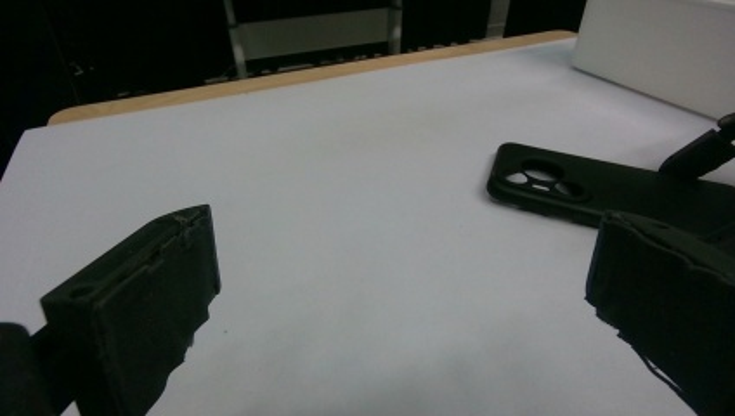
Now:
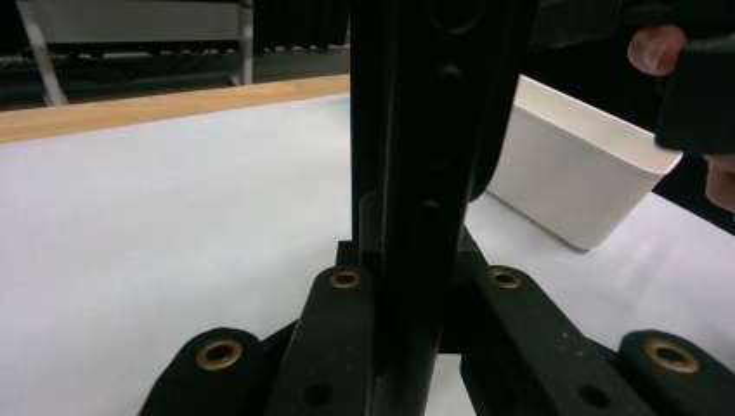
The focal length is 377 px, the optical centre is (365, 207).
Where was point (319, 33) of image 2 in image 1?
[460, 30]
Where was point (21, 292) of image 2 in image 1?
[322, 159]
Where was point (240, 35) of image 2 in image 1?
[389, 36]
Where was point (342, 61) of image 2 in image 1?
hidden
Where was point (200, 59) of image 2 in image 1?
hidden
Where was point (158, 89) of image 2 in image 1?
hidden
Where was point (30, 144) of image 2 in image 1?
[295, 86]
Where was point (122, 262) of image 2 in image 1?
[378, 148]
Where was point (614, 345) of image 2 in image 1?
out of view
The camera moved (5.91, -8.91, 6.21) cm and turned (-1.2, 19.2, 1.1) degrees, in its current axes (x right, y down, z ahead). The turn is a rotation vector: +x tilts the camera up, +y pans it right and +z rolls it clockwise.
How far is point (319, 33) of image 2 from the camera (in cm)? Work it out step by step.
Match in image 1: (460, 30)
Lens distortion: small
With the camera's turn undone = (460, 30) rotated by (1.2, -19.2, -1.1) degrees = (329, 24)
Shift in x = 329 − 319 = 10 px
Pixels from centre = 329 − 365 = -36 px
Depth = (focal length × move right − pixels from centre × move ahead) ÷ shift = (377 × 5.91 − (-36) × 6.21) ÷ 10 = (2228.07 − (-223.56)) ÷ 10 = 2451.63 ÷ 10 = 245.2 cm
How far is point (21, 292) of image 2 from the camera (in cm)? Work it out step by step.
Match in image 1: (322, 159)
Lens distortion: small
With the camera's turn undone = (322, 159) rotated by (1.2, -19.2, -1.1) degrees = (182, 148)
Shift in x = 182 − 21 = 161 px
Pixels from centre = 182 − 365 = -183 px
Depth = (focal length × move right − pixels from centre × move ahead) ÷ shift = (377 × 5.91 − (-183) × 6.21) ÷ 161 = (2228.07 − (-1136.43)) ÷ 161 = 3364.5 ÷ 161 = 20.9 cm
